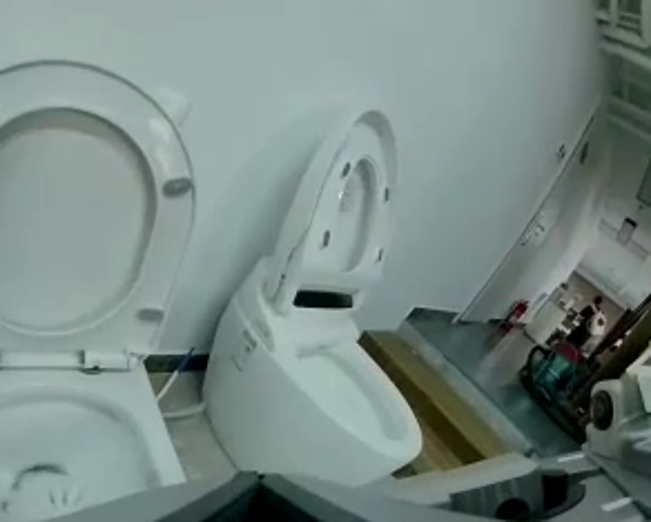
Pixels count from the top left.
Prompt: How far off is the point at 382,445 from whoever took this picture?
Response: 68.9 centimetres.

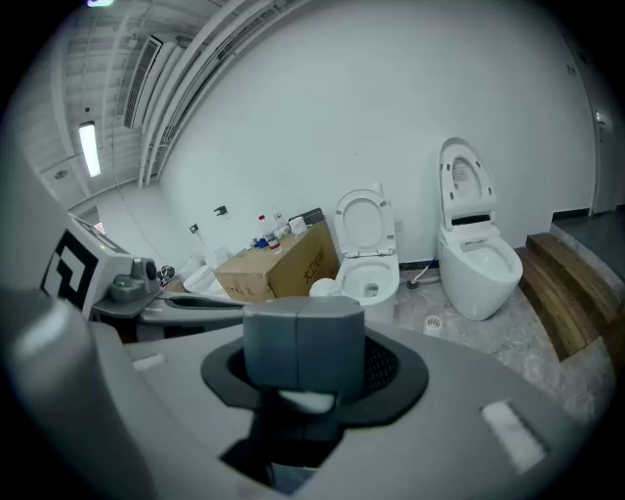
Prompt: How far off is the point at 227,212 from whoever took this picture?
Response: 171.2 centimetres.

